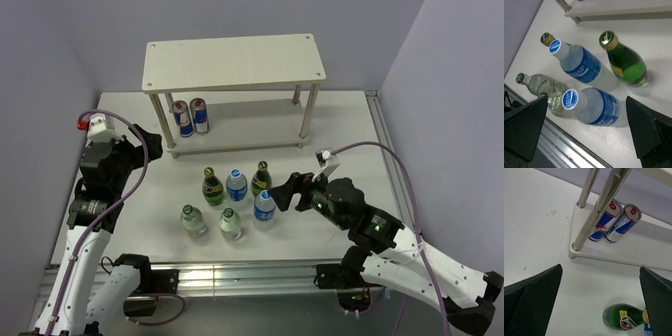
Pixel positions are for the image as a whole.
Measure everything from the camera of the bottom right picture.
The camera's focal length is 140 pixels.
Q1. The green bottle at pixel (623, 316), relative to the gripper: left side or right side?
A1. Right

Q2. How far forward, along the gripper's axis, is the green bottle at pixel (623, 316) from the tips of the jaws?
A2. About 8 millimetres

